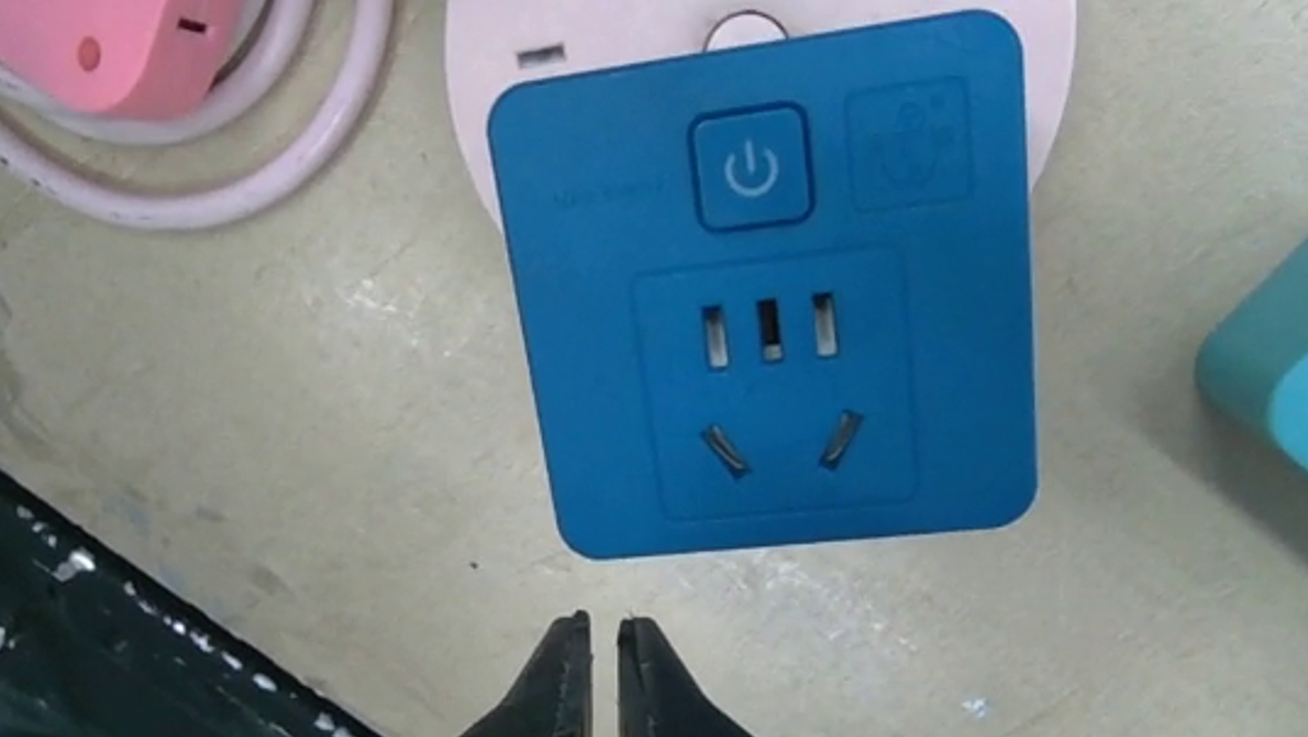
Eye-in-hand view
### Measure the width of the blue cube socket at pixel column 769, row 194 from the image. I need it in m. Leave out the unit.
0.057

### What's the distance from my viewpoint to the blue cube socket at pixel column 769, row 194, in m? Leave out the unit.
0.117

